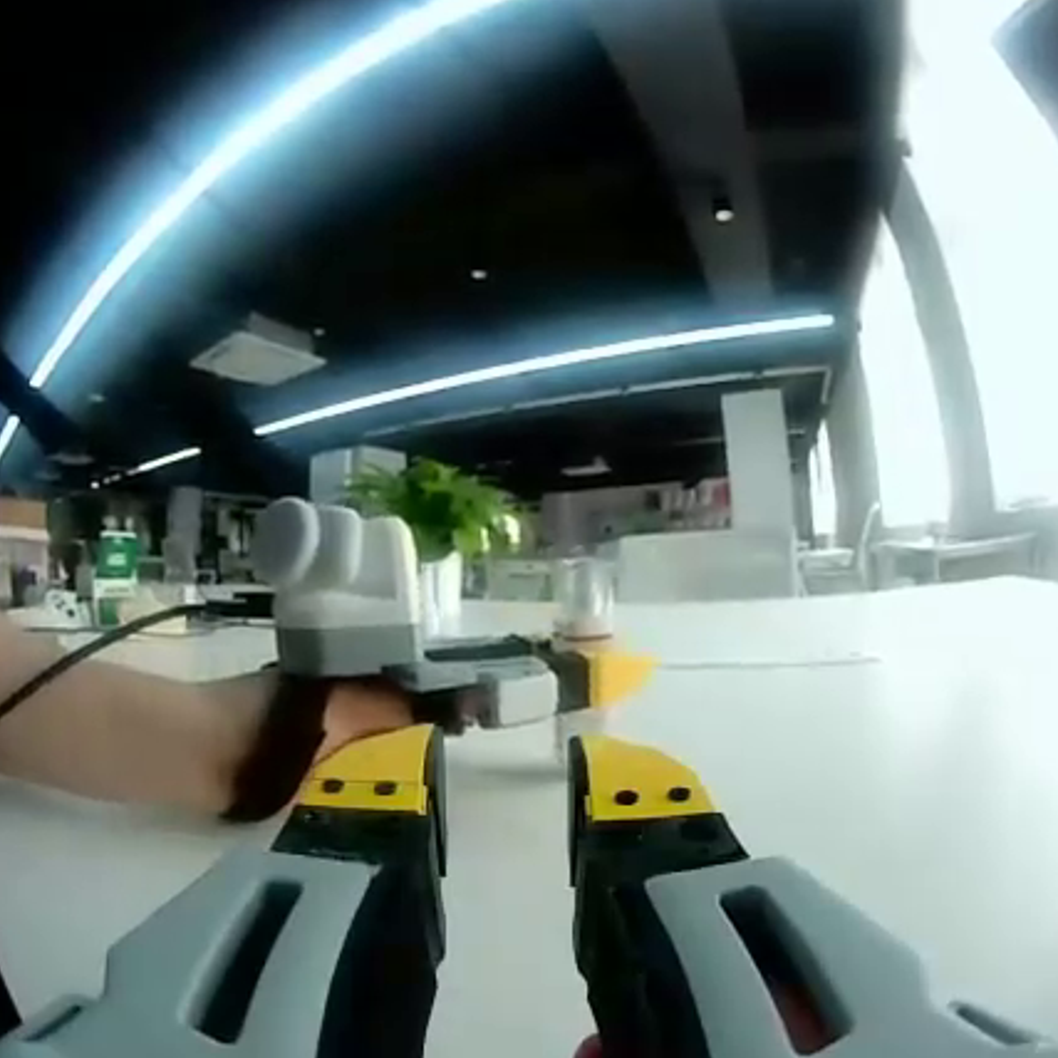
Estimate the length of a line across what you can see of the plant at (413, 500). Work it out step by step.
Real size: about 32.5 cm
Edges: (357, 472), (503, 545)
Size in pixels = sqrt((503 - 357)^2 + (545 - 472)^2) = 163 px
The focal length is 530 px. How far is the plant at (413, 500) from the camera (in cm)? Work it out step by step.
Depth = focal length * real size / size in pixels = 530 * 32.5 / 163 = 105.7 cm
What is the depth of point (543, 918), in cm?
13.5
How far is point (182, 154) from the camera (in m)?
1.801
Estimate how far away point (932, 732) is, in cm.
22.8
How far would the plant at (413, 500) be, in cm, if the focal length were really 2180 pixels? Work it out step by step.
Depth = focal length * real size / size in pixels = 2180 * 32.5 / 163 = 434.7 cm
